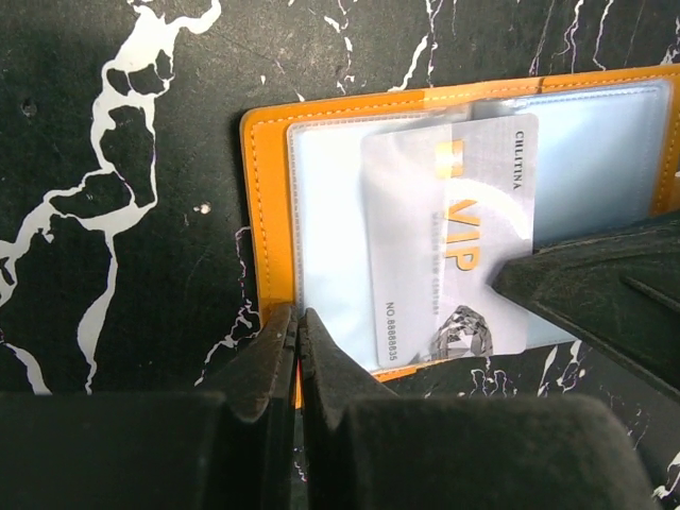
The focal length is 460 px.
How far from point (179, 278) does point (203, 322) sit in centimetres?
1.7

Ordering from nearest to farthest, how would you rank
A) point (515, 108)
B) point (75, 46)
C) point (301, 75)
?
point (75, 46) → point (301, 75) → point (515, 108)

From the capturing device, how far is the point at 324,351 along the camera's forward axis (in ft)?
0.33

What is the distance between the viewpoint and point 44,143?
0.11 meters

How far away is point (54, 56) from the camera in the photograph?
103mm

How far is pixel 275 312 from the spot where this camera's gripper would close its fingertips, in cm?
1.6

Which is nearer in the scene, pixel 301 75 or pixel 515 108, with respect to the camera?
pixel 301 75

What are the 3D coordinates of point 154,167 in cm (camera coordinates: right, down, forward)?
(-5.0, -2.4, 12.0)

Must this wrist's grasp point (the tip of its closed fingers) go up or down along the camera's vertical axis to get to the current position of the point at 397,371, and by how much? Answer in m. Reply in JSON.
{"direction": "down", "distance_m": 0.026}

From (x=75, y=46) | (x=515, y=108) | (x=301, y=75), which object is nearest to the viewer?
(x=75, y=46)

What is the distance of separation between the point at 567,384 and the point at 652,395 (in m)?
0.07

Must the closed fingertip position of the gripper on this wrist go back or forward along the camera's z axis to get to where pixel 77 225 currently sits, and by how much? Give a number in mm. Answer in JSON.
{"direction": "back", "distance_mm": 32}

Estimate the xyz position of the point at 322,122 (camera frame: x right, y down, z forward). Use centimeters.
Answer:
(-0.5, -3.7, 13.1)

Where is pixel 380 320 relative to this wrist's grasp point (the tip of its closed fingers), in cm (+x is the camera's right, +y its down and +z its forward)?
(2.8, 0.3, 0.9)

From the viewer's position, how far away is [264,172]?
0.13 m

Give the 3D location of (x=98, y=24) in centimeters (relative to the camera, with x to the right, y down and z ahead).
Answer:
(-5.7, -5.5, 10.5)

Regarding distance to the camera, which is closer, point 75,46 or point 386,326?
point 75,46

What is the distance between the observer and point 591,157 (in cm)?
16.0

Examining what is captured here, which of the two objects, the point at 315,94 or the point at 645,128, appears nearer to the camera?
the point at 315,94

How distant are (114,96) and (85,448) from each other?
10.5cm

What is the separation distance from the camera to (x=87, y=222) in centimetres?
11.8

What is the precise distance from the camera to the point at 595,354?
0.23m

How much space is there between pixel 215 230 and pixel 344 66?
6.0cm

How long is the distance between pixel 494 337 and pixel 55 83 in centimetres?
15.6

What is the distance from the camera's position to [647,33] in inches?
6.85

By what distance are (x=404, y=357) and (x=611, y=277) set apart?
7.0 cm

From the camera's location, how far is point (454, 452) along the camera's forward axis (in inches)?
1.23
